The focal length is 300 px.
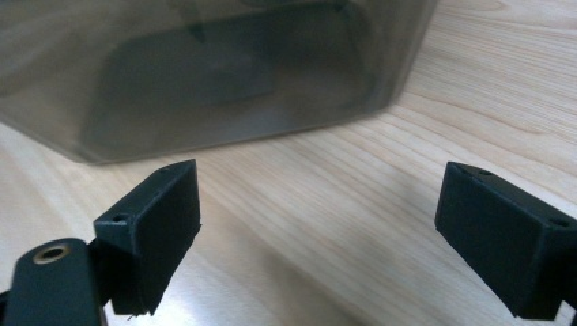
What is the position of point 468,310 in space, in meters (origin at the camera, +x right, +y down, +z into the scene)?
(0.066, 0.054, 0.107)

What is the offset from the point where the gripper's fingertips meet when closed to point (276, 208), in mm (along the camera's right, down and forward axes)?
(-14, 15, 28)

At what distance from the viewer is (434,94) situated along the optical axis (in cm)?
16.2

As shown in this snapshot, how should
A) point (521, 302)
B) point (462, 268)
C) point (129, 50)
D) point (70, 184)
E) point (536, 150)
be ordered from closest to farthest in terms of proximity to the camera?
point (521, 302) < point (129, 50) < point (462, 268) < point (536, 150) < point (70, 184)

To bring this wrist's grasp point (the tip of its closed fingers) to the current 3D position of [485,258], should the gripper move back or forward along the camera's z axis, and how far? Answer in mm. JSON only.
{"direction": "back", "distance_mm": 39}

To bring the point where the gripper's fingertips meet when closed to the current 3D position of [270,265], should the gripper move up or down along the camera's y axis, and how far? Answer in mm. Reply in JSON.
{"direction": "down", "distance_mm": 38}

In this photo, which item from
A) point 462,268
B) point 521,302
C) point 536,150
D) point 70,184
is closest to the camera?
point 521,302

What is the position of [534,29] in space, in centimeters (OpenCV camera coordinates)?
(14.9, -8.1, 17.8)

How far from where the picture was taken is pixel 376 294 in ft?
0.376

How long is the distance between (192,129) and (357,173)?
84 millimetres

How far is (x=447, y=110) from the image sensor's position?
155mm

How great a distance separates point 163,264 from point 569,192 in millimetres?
159

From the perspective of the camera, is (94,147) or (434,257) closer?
(434,257)

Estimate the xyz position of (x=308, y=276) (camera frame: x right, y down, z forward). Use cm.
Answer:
(0.8, 4.7, 12.2)

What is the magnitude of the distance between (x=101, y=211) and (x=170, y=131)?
5.6 centimetres

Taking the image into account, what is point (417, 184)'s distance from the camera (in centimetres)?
13.6

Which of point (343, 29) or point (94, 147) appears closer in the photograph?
point (343, 29)

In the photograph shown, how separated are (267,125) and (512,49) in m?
0.151

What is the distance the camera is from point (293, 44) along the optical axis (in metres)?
0.111

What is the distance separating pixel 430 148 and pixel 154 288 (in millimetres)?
132

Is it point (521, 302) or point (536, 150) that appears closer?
point (521, 302)

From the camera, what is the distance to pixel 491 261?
71mm

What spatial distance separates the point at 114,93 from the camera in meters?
0.120

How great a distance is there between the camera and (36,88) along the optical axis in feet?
0.374

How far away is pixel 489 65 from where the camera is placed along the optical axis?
0.550 feet

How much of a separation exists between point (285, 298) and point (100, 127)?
0.371 feet

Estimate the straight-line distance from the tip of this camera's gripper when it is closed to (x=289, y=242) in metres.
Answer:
0.035
